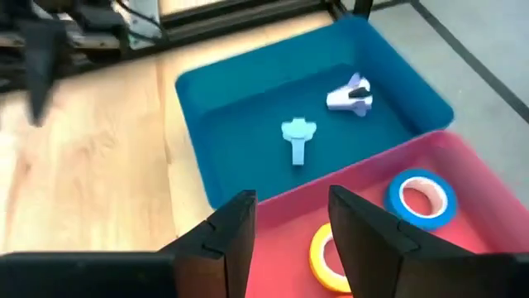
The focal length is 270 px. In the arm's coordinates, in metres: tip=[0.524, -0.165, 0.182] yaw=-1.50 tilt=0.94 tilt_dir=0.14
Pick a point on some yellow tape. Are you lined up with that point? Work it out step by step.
Yellow tape: at (318, 250)
Where the gripper would land, going straight down: (294, 268)
Error right in the image ≈ 0.023 m
Error up in the image ≈ 0.011 m
Image right, in the arm's axes = (cos(yaw), sin(yaw)) = (cos(-1.50), sin(-1.50)) = (0.071, -0.997)
Image up, in the arm's axes = (-sin(yaw), cos(yaw)) = (0.997, 0.071)
Move = error right · image right + error up · image up = 0.023 · (0.071, -0.997) + 0.011 · (0.997, 0.071) = (0.013, -0.022) m
New position = tip + move = (0.524, -0.165) + (0.013, -0.022) = (0.537, -0.187) m
Length of the move = √(0.013² + (-0.022)²) = 0.026 m
Lined up (within 0.02 m)? 0.026 ≥ 0.02, so no
